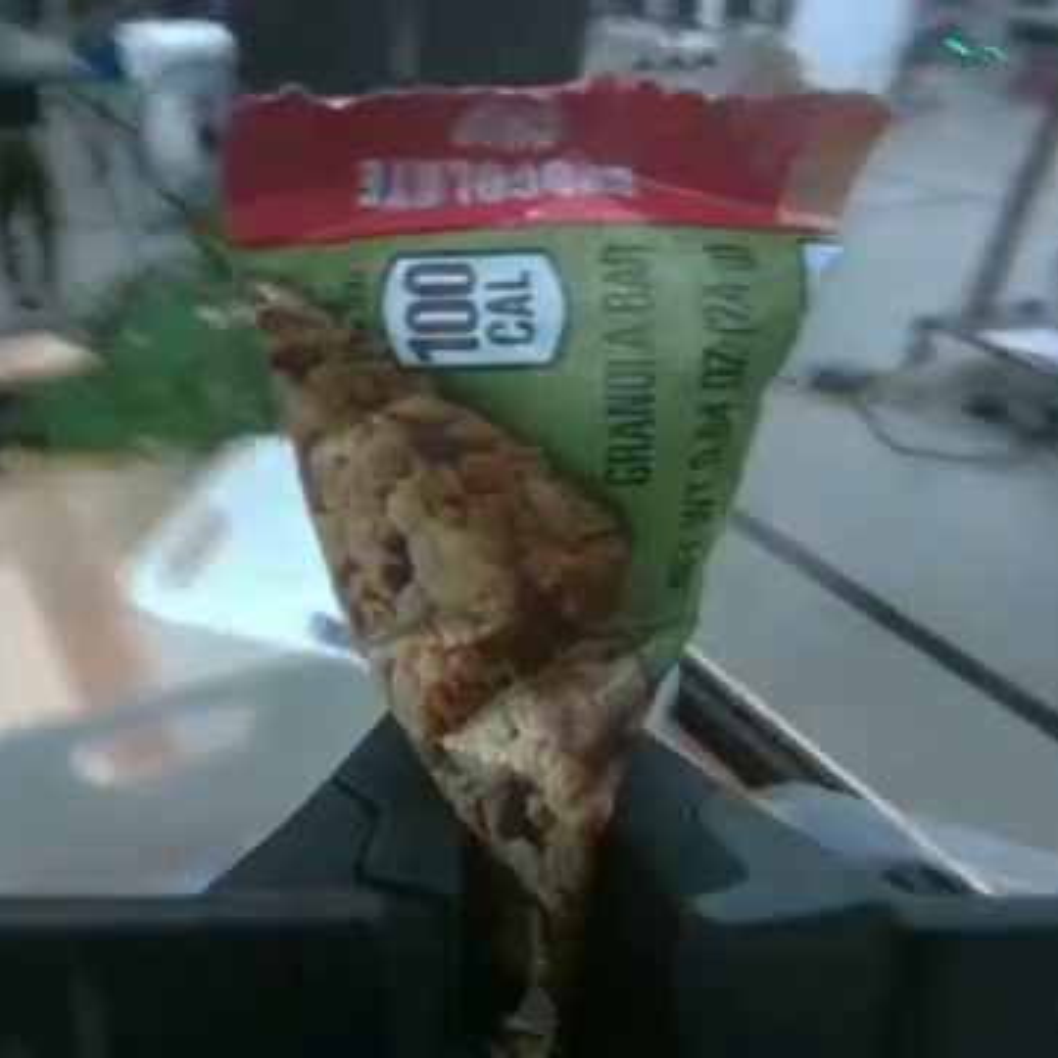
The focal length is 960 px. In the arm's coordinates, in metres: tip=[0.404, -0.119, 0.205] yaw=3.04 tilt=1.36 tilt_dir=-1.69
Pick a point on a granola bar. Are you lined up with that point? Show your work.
Granola bar: at (521, 559)
Where the gripper would land if lowered vertically: (493, 695)
Offset right in the picture ≈ -0.004 m
Offset up in the picture ≈ -0.020 m, after correcting for the viewing angle (in raw pixels, the point is above the landing spot)
Picture right, in the arm's axes = (cos(yaw), sin(yaw)) = (cos(3.04), sin(3.04)) = (-0.995, 0.101)
Picture up, in the arm's axes = (-sin(yaw), cos(yaw)) = (-0.101, -0.995)
Move = offset right · picture right + offset up · picture up = -0.004 · (-0.995, 0.101) + (-0.020) · (-0.101, -0.995) = (0.006, 0.019) m
New position = tip + move = (0.404, -0.119) + (0.006, 0.019) = (0.410, -0.100) m
Distance to move = √(0.006² + 0.019²) = 0.01992 m
Lined up (within 0.02 m)? 0.01992 < 0.02, so yes
